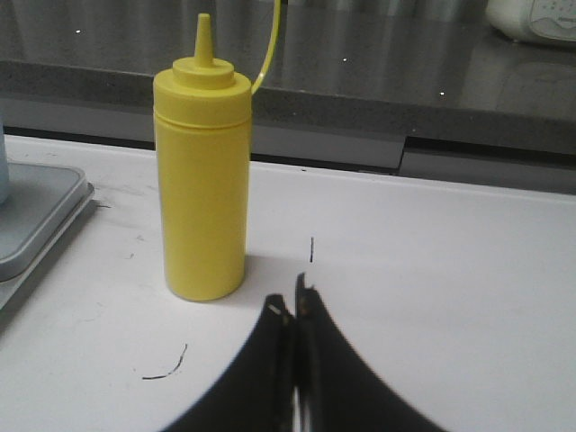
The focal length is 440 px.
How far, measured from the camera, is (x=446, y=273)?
1.294 feet

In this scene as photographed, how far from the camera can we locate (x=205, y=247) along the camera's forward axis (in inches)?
12.11

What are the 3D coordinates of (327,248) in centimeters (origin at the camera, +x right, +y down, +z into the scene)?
(3.9, 4.0, 41.1)

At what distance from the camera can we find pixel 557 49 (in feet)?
2.730

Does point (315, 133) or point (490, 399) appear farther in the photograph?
point (315, 133)

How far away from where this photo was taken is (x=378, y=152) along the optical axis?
0.541m

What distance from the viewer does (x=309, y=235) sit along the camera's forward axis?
427mm

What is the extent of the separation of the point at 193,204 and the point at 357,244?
189 millimetres

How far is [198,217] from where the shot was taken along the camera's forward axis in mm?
293

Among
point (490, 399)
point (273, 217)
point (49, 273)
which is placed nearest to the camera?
point (490, 399)

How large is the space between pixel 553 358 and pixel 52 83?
55.7 centimetres

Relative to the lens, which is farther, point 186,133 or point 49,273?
point 49,273

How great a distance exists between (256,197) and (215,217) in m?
0.182

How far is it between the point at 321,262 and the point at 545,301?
18.9 cm

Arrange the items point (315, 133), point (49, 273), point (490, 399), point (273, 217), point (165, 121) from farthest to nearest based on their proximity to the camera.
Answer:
point (315, 133) → point (273, 217) → point (49, 273) → point (490, 399) → point (165, 121)

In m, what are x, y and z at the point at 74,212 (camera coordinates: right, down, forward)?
(-0.185, 0.006, 0.392)

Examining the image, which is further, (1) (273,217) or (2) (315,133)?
(2) (315,133)

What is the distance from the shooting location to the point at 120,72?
50.3 cm

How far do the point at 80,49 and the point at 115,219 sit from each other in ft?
0.892

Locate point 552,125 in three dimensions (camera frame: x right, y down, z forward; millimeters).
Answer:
(293, -88, 490)

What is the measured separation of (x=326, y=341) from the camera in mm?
86

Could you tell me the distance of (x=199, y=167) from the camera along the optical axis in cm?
27.4

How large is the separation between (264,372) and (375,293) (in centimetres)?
30.0
